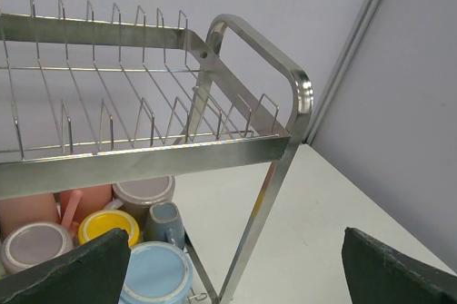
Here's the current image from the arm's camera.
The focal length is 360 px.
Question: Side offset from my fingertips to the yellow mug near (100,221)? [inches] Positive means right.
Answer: -7.7

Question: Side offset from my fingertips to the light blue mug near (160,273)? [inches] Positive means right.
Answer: -4.0

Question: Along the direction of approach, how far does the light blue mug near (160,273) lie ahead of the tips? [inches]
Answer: 5.3

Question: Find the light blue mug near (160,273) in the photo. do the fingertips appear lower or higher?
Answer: higher

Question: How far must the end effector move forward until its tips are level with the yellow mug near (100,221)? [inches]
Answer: 8.0

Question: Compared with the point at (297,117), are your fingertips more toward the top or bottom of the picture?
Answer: bottom

